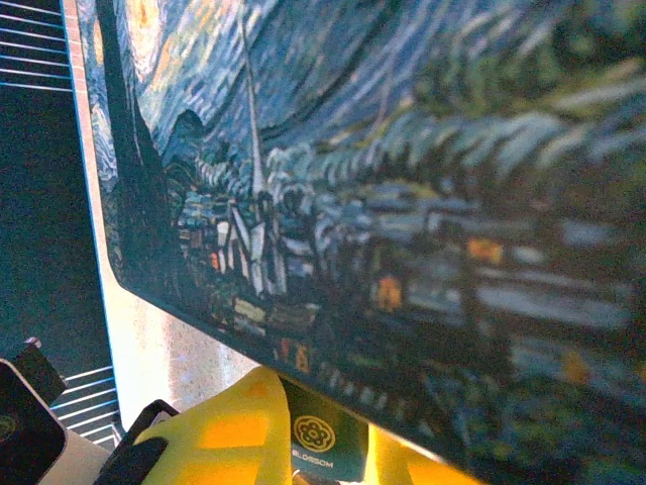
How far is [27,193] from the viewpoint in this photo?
56.3 centimetres

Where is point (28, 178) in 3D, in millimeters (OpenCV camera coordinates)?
(-427, -98, 564)

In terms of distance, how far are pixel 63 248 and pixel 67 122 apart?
19.0 cm

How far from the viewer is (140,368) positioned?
43.5 centimetres

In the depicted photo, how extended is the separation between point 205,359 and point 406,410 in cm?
24.6

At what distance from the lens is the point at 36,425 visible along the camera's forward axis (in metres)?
0.129

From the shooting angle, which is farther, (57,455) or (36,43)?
(36,43)

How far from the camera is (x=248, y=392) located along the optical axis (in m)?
0.079

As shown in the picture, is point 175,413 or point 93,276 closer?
point 175,413

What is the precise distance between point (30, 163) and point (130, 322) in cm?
31.7

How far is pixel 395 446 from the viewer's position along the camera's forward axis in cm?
6.2

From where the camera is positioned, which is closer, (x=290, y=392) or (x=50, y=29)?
(x=290, y=392)

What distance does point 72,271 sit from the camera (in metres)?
0.598

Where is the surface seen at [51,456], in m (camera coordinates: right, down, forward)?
(-0.092, 0.070, 0.132)

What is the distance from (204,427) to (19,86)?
2.265 feet

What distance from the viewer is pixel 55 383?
0.142 metres

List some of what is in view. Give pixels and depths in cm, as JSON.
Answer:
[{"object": "padlock", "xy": [324, 445], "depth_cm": 8.1}]

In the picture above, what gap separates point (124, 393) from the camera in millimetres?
525
